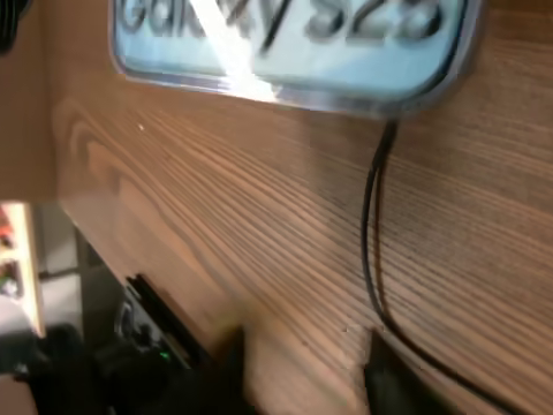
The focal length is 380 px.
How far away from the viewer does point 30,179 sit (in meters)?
0.752

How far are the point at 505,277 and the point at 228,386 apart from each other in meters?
0.148

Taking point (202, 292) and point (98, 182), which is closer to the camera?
point (202, 292)

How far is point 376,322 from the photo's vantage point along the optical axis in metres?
0.230

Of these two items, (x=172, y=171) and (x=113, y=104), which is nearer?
(x=172, y=171)

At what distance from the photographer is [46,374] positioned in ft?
1.126

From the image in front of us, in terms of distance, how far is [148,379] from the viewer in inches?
15.35

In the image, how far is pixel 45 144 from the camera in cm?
74.7

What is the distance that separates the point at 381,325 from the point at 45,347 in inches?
111.64

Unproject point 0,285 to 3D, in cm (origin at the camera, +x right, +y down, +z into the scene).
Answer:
(-147.9, 41.9, 212.0)

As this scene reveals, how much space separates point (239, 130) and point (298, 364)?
192 mm

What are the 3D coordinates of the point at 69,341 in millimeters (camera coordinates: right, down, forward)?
(-1326, 866, 2505)

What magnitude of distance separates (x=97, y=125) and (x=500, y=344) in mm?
552

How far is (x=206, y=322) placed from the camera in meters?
0.399

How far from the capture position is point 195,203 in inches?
14.78

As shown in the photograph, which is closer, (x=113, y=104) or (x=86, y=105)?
(x=113, y=104)

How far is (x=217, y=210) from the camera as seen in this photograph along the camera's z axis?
346 millimetres
